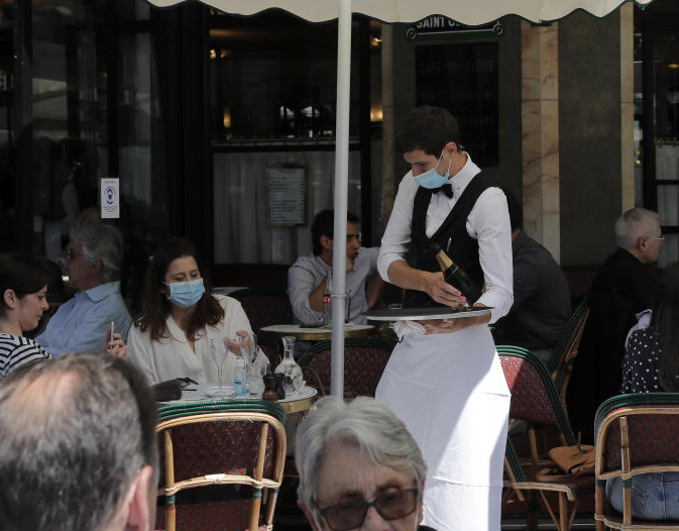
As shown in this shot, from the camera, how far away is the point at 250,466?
13.4 feet

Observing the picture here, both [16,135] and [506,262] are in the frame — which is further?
[16,135]

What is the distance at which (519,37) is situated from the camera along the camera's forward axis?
26.4 ft

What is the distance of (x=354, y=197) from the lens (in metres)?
8.98

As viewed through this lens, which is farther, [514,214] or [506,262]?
[514,214]

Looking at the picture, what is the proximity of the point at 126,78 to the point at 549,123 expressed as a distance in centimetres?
312

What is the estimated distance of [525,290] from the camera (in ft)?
19.3

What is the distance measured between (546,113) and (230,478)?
477 centimetres

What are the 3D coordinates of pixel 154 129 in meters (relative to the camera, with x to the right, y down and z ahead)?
(-1.35, -1.00, 8.13)

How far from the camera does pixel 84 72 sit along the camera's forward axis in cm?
807

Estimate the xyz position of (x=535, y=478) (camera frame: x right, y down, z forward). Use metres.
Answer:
(0.85, 0.92, 4.76)

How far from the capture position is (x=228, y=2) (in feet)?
16.5

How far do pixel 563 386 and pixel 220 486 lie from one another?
2.14 m

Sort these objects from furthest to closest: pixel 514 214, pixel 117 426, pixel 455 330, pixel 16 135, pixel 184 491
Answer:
pixel 16 135, pixel 514 214, pixel 184 491, pixel 455 330, pixel 117 426

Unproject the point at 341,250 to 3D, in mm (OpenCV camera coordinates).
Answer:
(8, -53, 3962)

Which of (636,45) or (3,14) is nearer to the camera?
(636,45)

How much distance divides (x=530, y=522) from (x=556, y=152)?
12.2ft

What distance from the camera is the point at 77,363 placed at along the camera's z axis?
1535 millimetres

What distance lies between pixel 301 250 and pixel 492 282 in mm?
5636

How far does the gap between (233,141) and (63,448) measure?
8.36 meters

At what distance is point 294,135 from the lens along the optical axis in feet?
31.4

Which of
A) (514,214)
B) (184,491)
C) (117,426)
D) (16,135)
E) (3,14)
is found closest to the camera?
(117,426)

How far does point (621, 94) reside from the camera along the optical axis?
803 cm
